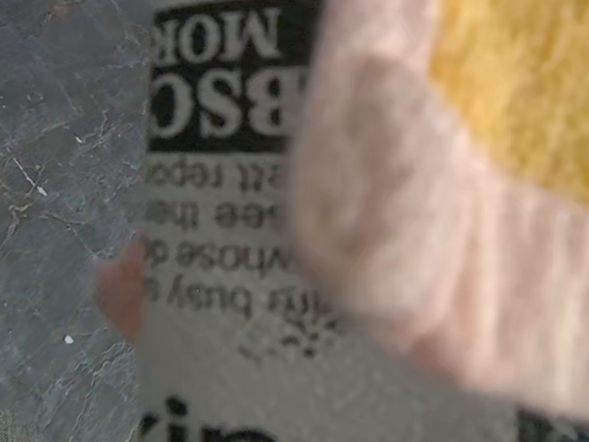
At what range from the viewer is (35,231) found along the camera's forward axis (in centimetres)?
35.6

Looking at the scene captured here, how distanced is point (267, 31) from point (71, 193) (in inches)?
13.80

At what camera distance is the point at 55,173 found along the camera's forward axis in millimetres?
381

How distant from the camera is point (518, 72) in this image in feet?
0.166

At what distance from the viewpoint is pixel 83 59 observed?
1.424ft

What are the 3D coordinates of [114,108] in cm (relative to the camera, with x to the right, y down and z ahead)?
(-12.1, -7.6, 44.5)

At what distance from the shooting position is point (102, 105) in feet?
1.425

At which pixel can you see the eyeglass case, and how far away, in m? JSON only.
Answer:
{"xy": [260, 162], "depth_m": 0.061}

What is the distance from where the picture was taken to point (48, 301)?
0.350 metres

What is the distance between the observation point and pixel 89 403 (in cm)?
35.2

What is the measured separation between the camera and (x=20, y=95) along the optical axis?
1.233ft

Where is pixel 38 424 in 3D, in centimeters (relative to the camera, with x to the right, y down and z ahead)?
(-11.5, 8.5, 32.4)

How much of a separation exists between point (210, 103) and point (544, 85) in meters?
0.032
